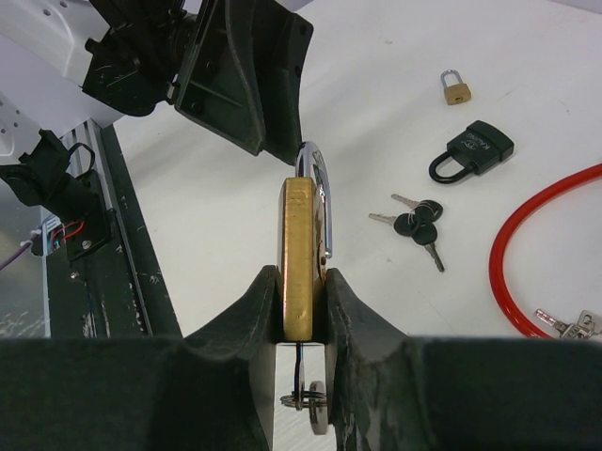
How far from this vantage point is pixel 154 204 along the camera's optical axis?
0.567m

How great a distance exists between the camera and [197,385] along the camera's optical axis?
0.039 meters

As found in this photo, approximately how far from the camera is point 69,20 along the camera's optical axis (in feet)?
1.007

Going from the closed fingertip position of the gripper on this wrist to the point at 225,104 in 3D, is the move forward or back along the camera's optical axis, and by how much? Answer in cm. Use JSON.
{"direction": "forward", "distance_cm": 9.6}

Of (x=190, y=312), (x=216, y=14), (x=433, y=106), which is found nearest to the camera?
(x=216, y=14)

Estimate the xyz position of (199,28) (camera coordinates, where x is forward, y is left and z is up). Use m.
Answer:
(0.250, 0.072, 0.138)

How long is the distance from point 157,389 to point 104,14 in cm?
34.7

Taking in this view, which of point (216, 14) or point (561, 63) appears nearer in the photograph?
point (216, 14)

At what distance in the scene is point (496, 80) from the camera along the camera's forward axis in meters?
0.493

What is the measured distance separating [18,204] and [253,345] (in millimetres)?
813

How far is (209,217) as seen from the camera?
1.683ft

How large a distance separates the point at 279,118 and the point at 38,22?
233 millimetres

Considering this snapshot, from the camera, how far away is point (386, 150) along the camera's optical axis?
0.481 m

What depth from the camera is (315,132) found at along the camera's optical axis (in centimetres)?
54.4

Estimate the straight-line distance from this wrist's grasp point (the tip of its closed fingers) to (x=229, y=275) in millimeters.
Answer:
312

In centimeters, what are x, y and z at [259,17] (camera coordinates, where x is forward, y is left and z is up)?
(26.3, 3.3, 15.3)

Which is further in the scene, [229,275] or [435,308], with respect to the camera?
[229,275]

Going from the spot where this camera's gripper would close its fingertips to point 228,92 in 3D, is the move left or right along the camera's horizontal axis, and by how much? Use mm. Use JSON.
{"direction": "left", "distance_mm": 50}

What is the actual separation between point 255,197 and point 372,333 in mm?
439

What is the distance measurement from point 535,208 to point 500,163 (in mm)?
74

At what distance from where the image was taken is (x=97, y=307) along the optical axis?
47.8 centimetres

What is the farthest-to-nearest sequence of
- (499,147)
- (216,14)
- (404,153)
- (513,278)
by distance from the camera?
(404,153) > (499,147) > (513,278) > (216,14)

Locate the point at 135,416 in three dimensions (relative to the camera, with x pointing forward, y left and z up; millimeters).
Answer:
(30, 14, -16)

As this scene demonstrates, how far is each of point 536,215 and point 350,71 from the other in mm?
375

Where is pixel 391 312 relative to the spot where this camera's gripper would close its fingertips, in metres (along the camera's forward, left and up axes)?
(0.211, -0.086, -0.062)

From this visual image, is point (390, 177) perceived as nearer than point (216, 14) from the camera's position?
No

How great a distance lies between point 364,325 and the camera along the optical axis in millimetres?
86
